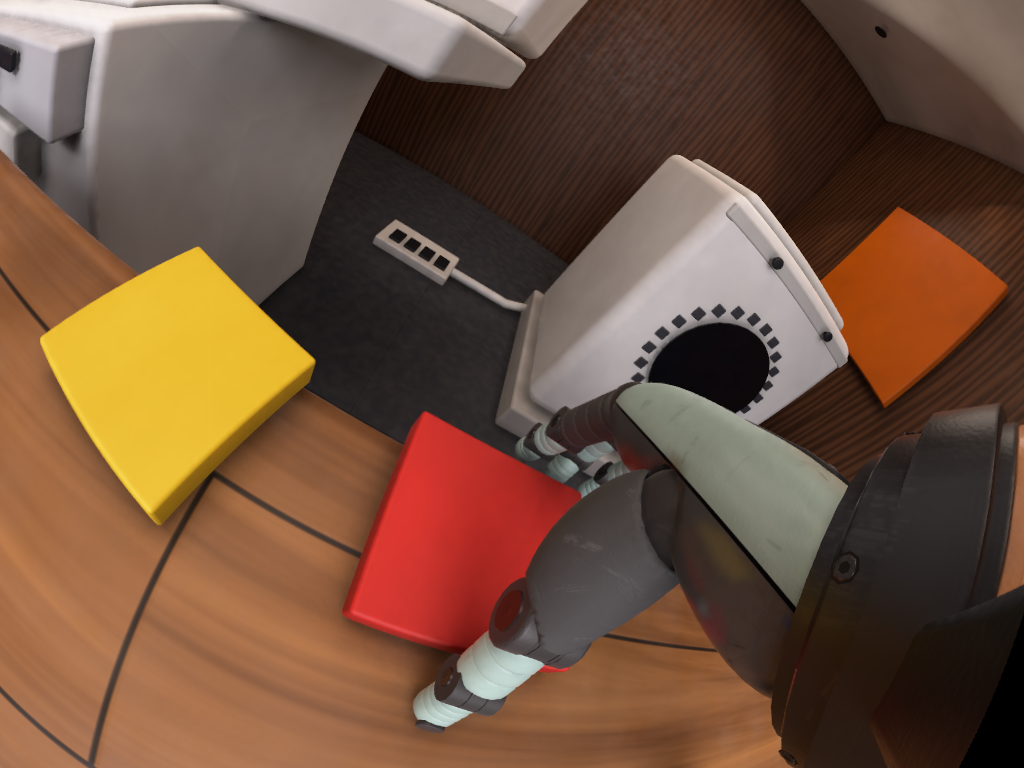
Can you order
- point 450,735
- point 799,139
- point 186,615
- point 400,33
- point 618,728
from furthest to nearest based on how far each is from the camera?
point 799,139 > point 400,33 > point 618,728 > point 450,735 > point 186,615

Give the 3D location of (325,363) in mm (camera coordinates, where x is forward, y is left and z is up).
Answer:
(1100, 575, 63)

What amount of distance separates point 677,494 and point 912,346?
1907 mm

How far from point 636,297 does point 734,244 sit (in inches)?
12.45

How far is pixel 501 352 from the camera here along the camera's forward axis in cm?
164.5

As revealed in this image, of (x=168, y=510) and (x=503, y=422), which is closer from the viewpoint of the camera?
(x=168, y=510)

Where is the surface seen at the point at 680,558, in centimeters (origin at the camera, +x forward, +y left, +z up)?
(5.9, -3.0, -3.1)

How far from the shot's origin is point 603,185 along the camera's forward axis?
2.30 m

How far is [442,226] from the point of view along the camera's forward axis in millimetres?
2012

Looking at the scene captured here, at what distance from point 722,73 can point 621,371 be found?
2.17 metres

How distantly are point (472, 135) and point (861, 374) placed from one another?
262.0 centimetres

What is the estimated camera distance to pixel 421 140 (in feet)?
7.32

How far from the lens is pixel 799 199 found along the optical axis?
2.01 m

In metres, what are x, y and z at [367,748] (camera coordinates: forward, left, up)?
(0.079, 0.047, -0.117)

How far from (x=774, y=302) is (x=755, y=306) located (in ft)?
0.21

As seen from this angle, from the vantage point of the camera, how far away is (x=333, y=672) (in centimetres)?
9.1

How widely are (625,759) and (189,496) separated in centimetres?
21.4

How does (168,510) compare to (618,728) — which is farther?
(618,728)

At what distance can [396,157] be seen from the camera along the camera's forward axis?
226.2 centimetres

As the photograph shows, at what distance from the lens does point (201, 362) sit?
10.8 cm

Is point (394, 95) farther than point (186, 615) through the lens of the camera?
Yes

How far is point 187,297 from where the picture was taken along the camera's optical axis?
4.53 inches

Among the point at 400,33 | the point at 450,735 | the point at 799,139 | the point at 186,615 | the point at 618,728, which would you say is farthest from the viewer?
the point at 799,139
